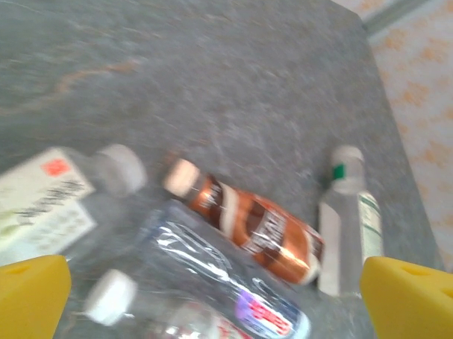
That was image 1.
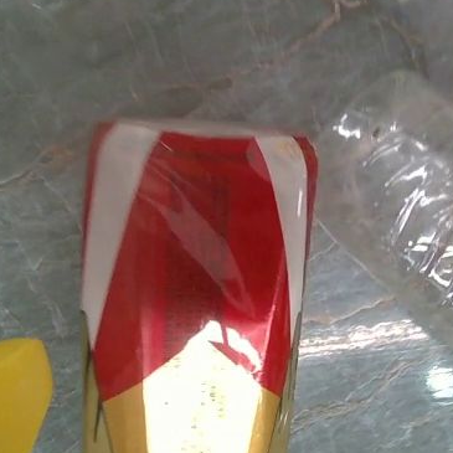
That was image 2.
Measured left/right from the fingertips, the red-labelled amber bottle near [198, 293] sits 2.4 centimetres left.
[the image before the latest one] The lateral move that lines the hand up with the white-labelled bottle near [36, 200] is 10.5 centimetres left.
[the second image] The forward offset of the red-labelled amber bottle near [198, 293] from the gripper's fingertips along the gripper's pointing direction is 3.3 centimetres.
